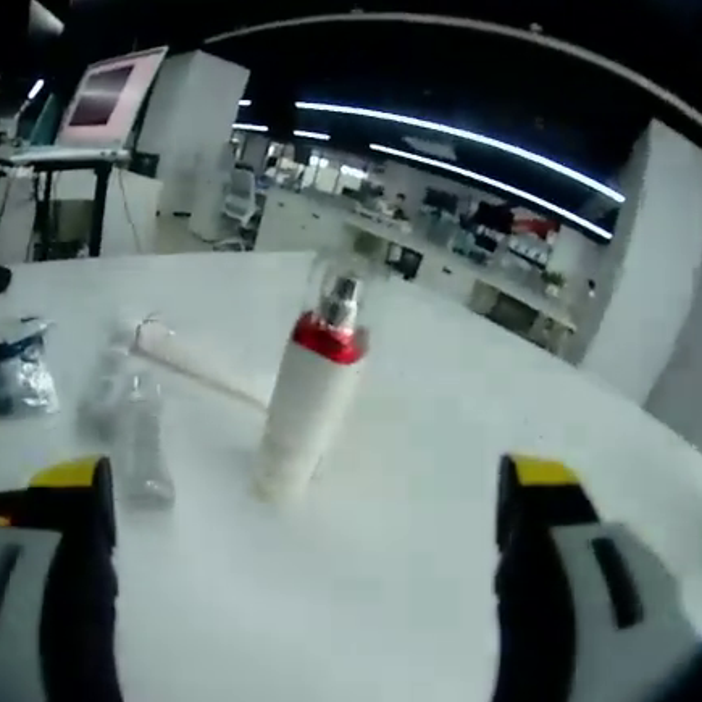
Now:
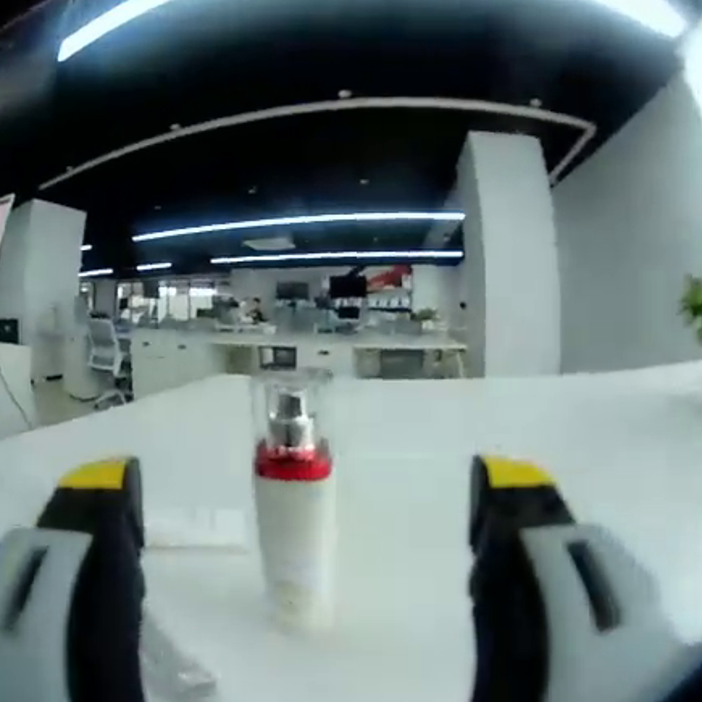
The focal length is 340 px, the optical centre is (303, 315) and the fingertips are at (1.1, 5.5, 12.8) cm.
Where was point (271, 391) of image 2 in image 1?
[334, 271]
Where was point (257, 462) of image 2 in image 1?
[297, 328]
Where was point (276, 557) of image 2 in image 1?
[279, 418]
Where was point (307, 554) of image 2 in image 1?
[306, 427]
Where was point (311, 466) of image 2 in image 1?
[342, 349]
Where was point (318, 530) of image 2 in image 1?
[324, 409]
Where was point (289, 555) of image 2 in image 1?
[291, 420]
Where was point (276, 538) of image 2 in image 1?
[286, 401]
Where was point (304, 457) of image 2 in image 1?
[340, 339]
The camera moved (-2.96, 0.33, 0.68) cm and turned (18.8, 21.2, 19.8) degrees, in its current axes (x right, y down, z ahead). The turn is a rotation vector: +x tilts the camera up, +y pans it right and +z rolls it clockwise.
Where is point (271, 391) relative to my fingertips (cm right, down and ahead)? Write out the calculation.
In image 1: (334, 271)
Lens distortion: small
Without the rotation = (334, 271) rotated by (-18.8, -21.2, -19.8) degrees = (209, 398)
Shift in x = 209 - 271 = -62 px
Pixels from centre = 209 - 303 = -94 px
Depth = (focal length · move right - pixels from centre · move ahead) / shift = (340 · (-2.96) - (-94) · 0.68) / (-62) = (-1006.4 - (-63.92)) / (-62) = -942.48 / (-62) = 15.2 cm
Right of the camera = (x - centre x) · depth / focal length = (271 - 303) · 15.2 / 340 = -1.4 cm
Down from the camera = (y - centre y) · depth / focal length = (391 - 315) · 15.2 / 340 = 3.4 cm
Offset = (right, down, depth) - fingertips = (-1.4, 3.4, 15.2) - (1.1, 5.5, 12.8) = (-2.5, -2.1, 2.4) cm
Is that point where the fingertips would close? no
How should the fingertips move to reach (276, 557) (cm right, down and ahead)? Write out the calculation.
In image 1: (279, 418)
Lens distortion: too large to triangulate
Estimated depth ≈ 13.8 cm
Right of the camera ≈ -1.3 cm
Down from the camera ≈ 12.2 cm
Offset = (right, down, depth) - fingertips = (-1.3, 12.2, 13.8) - (1.1, 5.5, 12.8) = (-2.4, 6.7, 1.0) cm
Is that point where the fingertips would close? no
